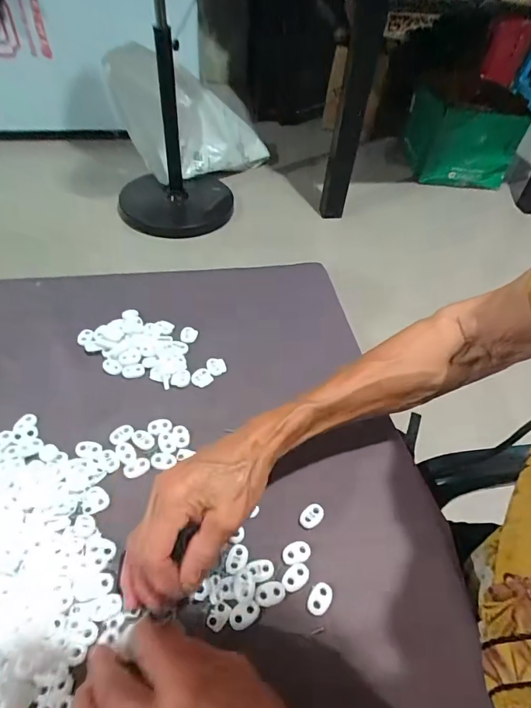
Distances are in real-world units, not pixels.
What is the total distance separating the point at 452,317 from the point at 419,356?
0.156 ft

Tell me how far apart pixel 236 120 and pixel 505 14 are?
0.958 m

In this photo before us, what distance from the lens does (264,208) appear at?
163.8 cm

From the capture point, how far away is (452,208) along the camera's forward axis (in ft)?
5.949

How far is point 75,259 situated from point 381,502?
1.805 meters

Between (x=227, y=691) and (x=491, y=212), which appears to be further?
(x=491, y=212)

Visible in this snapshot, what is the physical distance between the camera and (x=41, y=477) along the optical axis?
358 millimetres

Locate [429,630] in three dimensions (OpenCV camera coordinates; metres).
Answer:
(0.120, 0.203, 0.316)

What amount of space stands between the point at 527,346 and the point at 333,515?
204 mm

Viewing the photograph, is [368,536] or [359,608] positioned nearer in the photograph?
[359,608]

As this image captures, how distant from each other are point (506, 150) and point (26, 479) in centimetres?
193.5

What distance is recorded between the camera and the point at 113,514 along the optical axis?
34.8 cm

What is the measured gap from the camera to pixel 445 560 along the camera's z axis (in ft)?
1.162

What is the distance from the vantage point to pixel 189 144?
5.050 ft

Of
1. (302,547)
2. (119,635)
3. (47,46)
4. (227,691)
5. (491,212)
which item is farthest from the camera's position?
(491,212)

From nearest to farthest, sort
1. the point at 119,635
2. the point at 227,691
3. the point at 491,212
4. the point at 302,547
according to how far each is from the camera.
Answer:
the point at 227,691
the point at 119,635
the point at 302,547
the point at 491,212

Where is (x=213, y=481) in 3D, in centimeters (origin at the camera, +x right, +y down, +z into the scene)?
(-3.4, 8.4, 28.2)

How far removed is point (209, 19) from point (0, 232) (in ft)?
3.892

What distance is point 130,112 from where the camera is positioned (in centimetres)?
146.3

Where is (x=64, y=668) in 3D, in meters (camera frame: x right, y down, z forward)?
(-0.129, 0.203, 0.278)

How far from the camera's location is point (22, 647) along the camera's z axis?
10.85 inches

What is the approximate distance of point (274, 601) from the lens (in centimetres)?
31.5

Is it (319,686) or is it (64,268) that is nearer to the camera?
(319,686)
